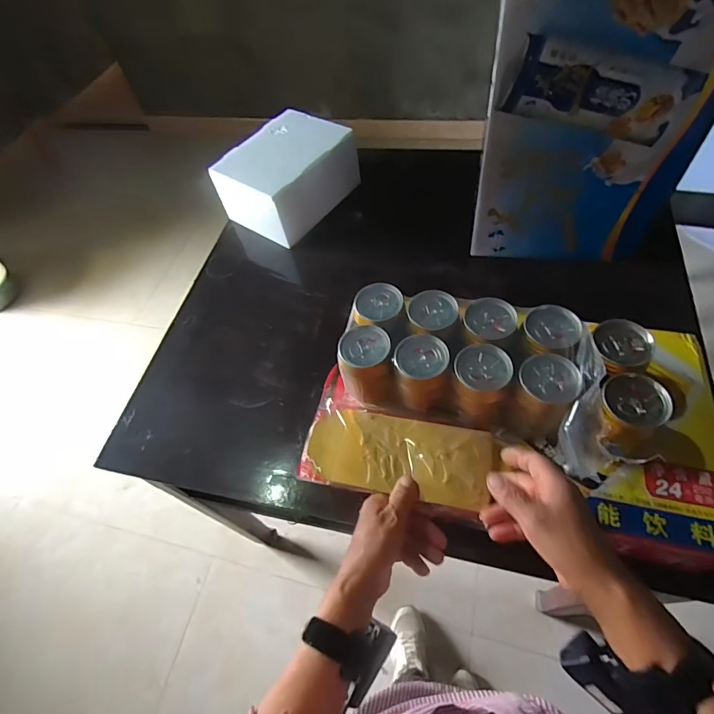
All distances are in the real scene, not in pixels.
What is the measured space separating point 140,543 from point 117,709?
441mm

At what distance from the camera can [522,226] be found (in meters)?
0.712

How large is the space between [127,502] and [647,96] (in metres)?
1.761

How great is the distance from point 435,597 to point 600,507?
0.989 metres

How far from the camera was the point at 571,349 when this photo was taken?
1.453 ft

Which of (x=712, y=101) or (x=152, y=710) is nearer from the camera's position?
(x=712, y=101)

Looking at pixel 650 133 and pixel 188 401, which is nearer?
pixel 650 133

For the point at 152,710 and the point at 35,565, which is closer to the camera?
the point at 152,710

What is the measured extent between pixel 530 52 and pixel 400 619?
1327mm

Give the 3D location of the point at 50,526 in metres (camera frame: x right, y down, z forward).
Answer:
(-1.051, 0.581, 1.418)

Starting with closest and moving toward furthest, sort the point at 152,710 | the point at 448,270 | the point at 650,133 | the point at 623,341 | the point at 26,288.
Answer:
1. the point at 623,341
2. the point at 650,133
3. the point at 448,270
4. the point at 152,710
5. the point at 26,288

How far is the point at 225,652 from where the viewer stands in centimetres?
120.0

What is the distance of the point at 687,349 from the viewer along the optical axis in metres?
0.526

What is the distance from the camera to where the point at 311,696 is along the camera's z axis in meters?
0.329

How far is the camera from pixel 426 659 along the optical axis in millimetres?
1137

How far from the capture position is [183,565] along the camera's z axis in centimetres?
137.7

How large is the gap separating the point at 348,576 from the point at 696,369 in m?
0.483

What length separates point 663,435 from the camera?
1.576ft

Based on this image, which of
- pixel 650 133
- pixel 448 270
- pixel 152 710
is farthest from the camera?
pixel 152 710

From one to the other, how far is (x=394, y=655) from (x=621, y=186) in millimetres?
1243

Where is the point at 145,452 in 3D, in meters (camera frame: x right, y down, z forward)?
(-0.335, 0.152, 0.657)

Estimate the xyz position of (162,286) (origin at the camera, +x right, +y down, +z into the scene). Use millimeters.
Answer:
(-1052, -380, 2241)

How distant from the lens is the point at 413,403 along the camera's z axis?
0.499 m
